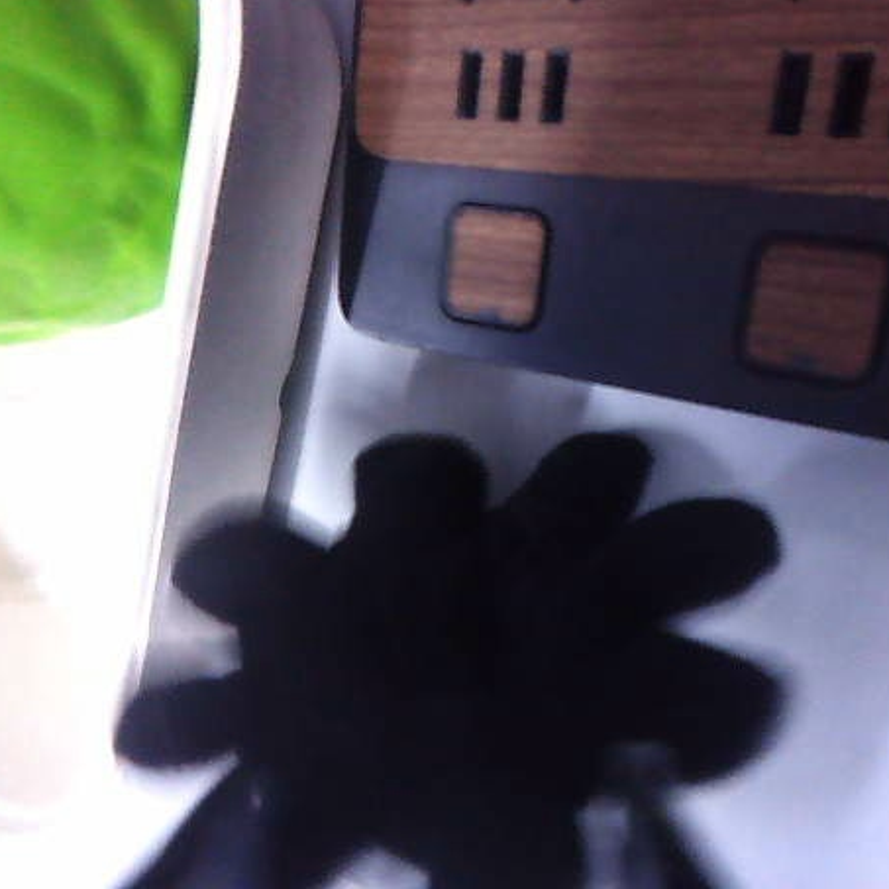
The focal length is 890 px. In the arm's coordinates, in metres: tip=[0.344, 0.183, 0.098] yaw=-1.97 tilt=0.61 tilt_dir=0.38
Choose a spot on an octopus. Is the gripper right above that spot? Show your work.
Octopus: at (491, 634)
Where the gripper would land: (536, 680)
Offset right in the image ~ -0.008 m
Offset up in the image ~ 0.004 m
Image right, in the arm's axes = (cos(yaw), sin(yaw)) = (cos(-1.97), sin(-1.97)) = (-0.389, -0.921)
Image up, in the arm's axes = (-sin(yaw), cos(yaw)) = (0.921, -0.389)
Move = offset right * image right + offset up * image up = -0.008 * (-0.389, -0.921) + 0.004 * (0.921, -0.389) = (0.007, 0.006) m
New position = tip + move = (0.344, 0.183) + (0.007, 0.006) = (0.351, 0.189) m
Distance to move = sqrt(0.007**2 + 0.006**2) = 0.009 m
Lined up (within 0.02 m)? 0.009 < 0.02, so yes
